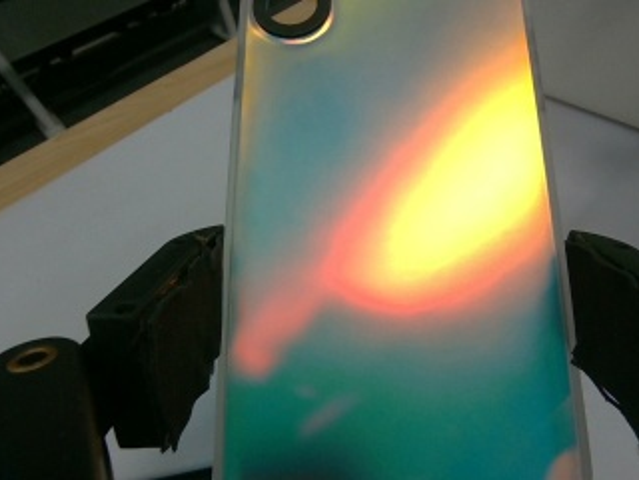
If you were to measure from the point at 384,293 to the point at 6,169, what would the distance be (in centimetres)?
43.1

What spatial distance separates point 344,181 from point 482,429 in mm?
56

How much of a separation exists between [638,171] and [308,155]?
25.6 centimetres

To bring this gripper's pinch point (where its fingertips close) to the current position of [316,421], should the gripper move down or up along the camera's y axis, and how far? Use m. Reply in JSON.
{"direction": "down", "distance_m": 0.027}

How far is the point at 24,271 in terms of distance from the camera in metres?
0.289

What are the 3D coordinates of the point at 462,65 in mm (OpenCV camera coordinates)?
(32, -39, 93)

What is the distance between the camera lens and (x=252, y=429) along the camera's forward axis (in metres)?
0.085

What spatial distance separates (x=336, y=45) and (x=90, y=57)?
215.6 cm

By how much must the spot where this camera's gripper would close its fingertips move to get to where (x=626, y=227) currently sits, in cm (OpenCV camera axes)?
(15.3, -1.5, 11.7)

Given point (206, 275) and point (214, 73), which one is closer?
point (206, 275)

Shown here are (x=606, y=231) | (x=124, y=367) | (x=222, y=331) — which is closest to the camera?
(x=124, y=367)

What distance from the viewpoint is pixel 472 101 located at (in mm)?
92

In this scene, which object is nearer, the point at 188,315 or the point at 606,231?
the point at 188,315

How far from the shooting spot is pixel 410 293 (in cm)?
8.6

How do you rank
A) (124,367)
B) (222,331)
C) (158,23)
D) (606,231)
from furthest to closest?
(158,23) → (606,231) → (222,331) → (124,367)

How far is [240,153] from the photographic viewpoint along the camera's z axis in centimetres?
9.6

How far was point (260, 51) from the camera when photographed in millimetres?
99

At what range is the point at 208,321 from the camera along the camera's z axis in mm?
87

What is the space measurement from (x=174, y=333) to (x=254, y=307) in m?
0.019

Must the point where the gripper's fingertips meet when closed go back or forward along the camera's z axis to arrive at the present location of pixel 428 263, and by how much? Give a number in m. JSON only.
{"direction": "back", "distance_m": 0.026}

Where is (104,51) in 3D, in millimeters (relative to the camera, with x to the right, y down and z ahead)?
(-906, -801, 1906)

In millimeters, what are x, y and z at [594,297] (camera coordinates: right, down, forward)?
(52, 11, 78)

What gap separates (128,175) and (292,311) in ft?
0.941

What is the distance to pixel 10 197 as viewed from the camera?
0.373 m

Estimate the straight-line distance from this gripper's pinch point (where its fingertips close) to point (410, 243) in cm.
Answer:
2.5

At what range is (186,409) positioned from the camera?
0.079 meters

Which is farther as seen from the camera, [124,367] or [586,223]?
[586,223]
